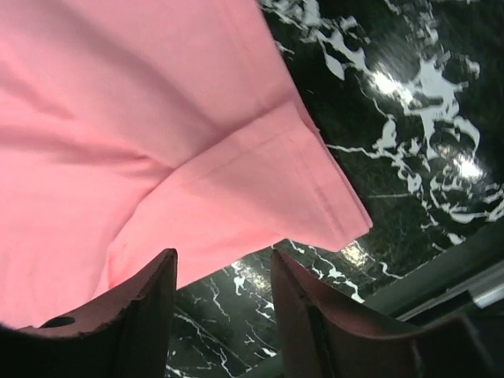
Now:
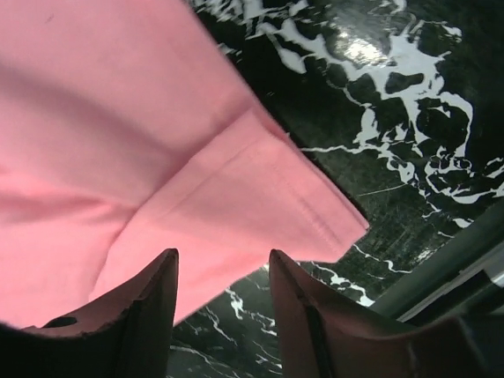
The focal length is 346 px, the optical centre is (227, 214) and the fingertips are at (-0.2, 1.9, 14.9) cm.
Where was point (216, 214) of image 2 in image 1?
[241, 188]
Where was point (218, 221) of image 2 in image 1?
[242, 195]
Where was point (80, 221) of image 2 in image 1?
[120, 173]
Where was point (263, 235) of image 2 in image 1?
[278, 215]
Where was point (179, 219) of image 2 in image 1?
[208, 186]
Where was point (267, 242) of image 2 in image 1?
[280, 223]
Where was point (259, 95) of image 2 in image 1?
[301, 92]
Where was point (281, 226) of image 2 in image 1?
[296, 210]
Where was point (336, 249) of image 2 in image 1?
[339, 240]
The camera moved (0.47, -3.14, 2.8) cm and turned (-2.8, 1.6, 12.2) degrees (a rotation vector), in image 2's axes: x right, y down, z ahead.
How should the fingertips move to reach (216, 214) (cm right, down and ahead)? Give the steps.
Match in image 1: (241, 188)
Lens distortion: small
Without the rotation = (241, 188) rotated by (2.8, -1.6, -12.2) degrees = (224, 170)
Disparity in y = 170 − 214 = -44 px
Pixels from centre = 170 − 214 = -44 px
Depth = (focal length × move down − pixels from centre × move ahead) / disparity = (346 × (-3.14) − (-44) × 2.8) / (-44) = (-1086.44 − (-123.2)) / (-44) = -963.24 / (-44) = 21.9 cm
Right of the camera = (x − centre x) × depth / focal length = (216 − 227) × 21.9 / 346 = -0.7 cm
Down from the camera = (y − centre y) × depth / focal length = (214 − 214) × 21.9 / 346 = 0.0 cm
Offset = (right, down, depth) − fingertips = (-0.7, 0.0, 21.9) − (-0.2, 1.9, 14.9) = (-0.5, -1.9, 7.0) cm
Is that point where the fingertips would close? no
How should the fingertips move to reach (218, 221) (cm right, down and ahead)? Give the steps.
Match in image 1: (242, 195)
Lens distortion: small
Without the rotation = (242, 195) rotated by (2.8, -1.6, -12.2) degrees = (226, 176)
Disparity in y = 176 − 221 = -45 px
Pixels from centre = 176 − 214 = -38 px
Depth = (focal length × move down − pixels from centre × move ahead) / disparity = (346 × (-3.14) − (-38) × 2.8) / (-45) = (-1086.44 − (-106.4)) / (-45) = -980.04 / (-45) = 21.8 cm
Right of the camera = (x − centre x) × depth / focal length = (218 − 227) × 21.8 / 346 = -0.6 cm
Down from the camera = (y − centre y) × depth / focal length = (221 − 214) × 21.8 / 346 = 0.4 cm
Offset = (right, down, depth) − fingertips = (-0.6, 0.4, 21.8) − (-0.2, 1.9, 14.9) = (-0.4, -1.5, 6.9) cm
Is that point where the fingertips would close? no
